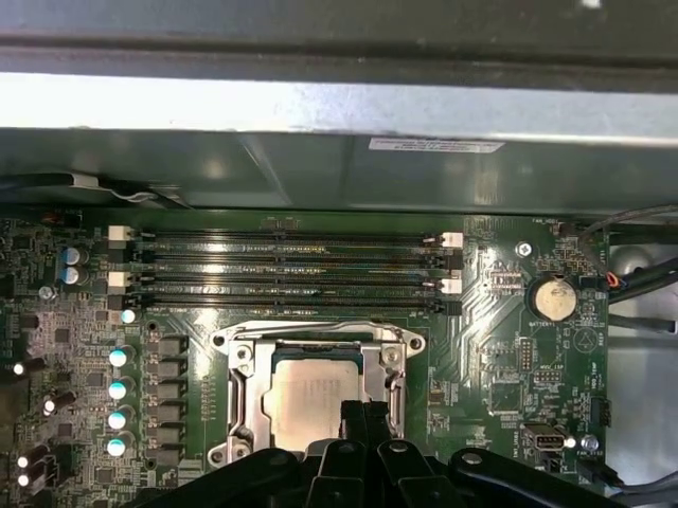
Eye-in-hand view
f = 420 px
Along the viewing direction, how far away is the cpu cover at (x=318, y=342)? 195 mm
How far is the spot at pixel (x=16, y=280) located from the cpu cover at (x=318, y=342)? 147 mm
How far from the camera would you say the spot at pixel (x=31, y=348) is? 198 mm
